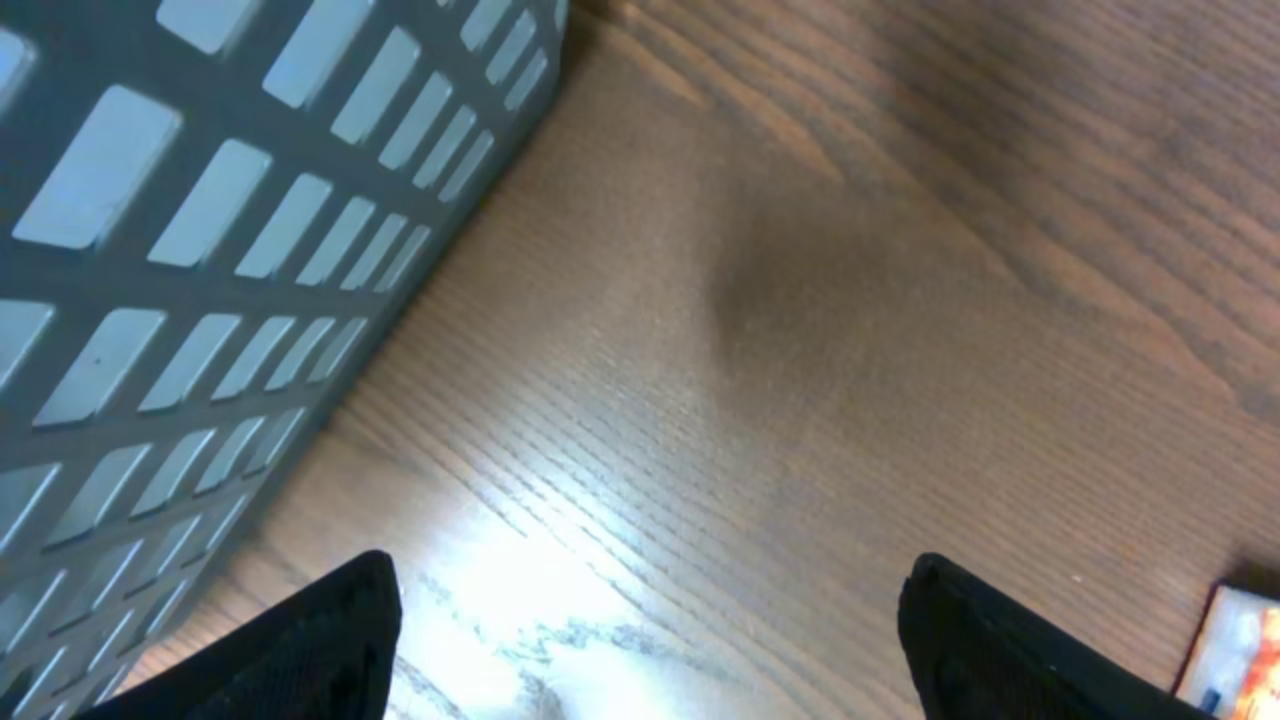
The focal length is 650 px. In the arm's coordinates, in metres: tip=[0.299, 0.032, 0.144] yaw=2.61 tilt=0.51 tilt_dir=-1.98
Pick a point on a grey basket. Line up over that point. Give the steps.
Grey basket: at (261, 147)
Where the gripper would land: (668, 467)
Error right in the picture ≈ -0.073 m
Error up in the picture ≈ 0.074 m
Picture right, in the arm's axes = (cos(yaw), sin(yaw)) = (cos(2.61), sin(2.61)) = (-0.862, 0.507)
Picture up, in the arm's axes = (-sin(yaw), cos(yaw)) = (-0.507, -0.862)
Move = error right × picture right + error up × picture up = -0.073 × (-0.862, 0.507) + 0.074 × (-0.507, -0.862) = (0.025, -0.101) m
Goal = tip + move = (0.299, 0.032) + (0.025, -0.101) = (0.324, -0.069) m
Distance to move = √(0.025² + (-0.101)²) = 0.104 m
Lined up already (within 0.02 m)? 0.104 ≥ 0.02, so no
